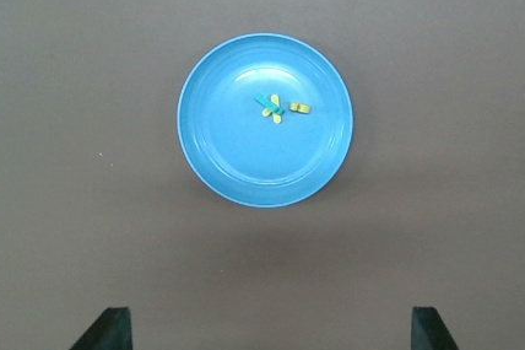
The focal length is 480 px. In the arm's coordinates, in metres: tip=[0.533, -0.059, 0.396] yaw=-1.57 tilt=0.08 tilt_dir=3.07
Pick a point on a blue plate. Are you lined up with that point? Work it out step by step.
Blue plate: at (265, 163)
Going straight down, the gripper lands at: (296, 133)
Gap right in the picture ≈ -0.037 m
Gap up in the picture ≈ -0.036 m
Picture right, in the arm's axes = (cos(yaw), sin(yaw)) = (cos(-1.57), sin(-1.57)) = (0.001, -1.000)
Picture up, in the arm's axes = (-sin(yaw), cos(yaw)) = (1.000, 0.001)
Move = gap right × picture right + gap up × picture up = -0.037 × (0.001, -1.000) + (-0.036) × (1.000, 0.001) = (-0.036, 0.037) m
New position = tip + move = (0.533, -0.059) + (-0.036, 0.037) = (0.497, -0.022) m
Length of the move = √((-0.036)² + 0.037²) = 0.052 m
Lined up (within 0.02 m)? 0.052 ≥ 0.02, so no
